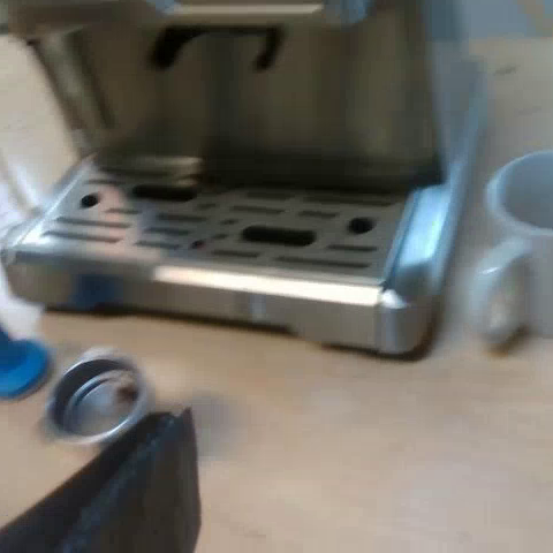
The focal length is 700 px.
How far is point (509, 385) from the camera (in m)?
0.447
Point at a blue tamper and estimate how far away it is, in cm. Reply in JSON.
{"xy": [19, 362], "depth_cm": 48.5}
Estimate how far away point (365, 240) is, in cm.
47.5
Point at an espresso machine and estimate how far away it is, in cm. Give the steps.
Location: (272, 175)
Edges: (74, 165), (471, 178)
Size in pixels = √((471 - 74)² + (178 - 165)²) = 397 px
Physical size ≈ 32.7 cm
Depth = focal length · physical size / size in pixels = 700 · 32.7 / 397 = 57.7 cm
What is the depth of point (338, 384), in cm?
46.6
